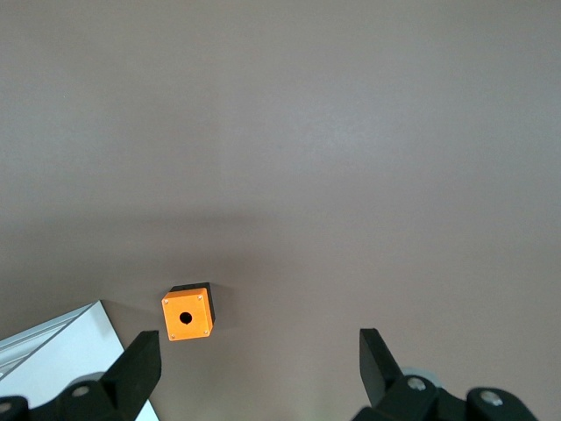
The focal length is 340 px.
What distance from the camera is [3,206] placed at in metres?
0.61

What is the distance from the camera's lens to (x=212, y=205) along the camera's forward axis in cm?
61.4

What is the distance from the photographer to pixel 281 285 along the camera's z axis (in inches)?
25.10

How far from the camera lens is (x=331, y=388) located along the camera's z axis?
0.67 metres

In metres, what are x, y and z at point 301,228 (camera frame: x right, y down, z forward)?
(0.035, 0.030, 0.622)

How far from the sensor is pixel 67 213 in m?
0.61

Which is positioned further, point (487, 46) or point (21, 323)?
point (21, 323)

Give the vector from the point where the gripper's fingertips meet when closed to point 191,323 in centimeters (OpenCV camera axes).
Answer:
(-14.5, 13.1, 41.6)

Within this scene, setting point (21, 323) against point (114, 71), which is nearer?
point (114, 71)

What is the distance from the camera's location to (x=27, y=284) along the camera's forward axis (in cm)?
62.9

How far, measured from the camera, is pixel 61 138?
593mm

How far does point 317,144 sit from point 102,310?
19.68 inches

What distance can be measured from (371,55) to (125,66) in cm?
42.2

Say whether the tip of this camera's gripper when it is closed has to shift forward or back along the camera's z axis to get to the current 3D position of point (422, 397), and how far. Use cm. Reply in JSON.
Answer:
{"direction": "back", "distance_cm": 6.7}

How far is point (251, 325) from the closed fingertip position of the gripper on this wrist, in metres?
0.51

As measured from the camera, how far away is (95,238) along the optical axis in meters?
0.62

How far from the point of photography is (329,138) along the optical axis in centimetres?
60.0

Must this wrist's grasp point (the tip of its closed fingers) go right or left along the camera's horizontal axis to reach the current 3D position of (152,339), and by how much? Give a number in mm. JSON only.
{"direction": "left", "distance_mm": 43}

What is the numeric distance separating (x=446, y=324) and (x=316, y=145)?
1.401 feet

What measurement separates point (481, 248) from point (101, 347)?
71.1 centimetres

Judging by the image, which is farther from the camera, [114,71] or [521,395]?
[521,395]

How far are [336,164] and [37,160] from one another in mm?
532

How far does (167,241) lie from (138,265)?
0.07m

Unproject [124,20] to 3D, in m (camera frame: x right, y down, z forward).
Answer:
(-0.267, -0.323, 0.567)

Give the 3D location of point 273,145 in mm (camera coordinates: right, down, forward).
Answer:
(-17, -118, 600)
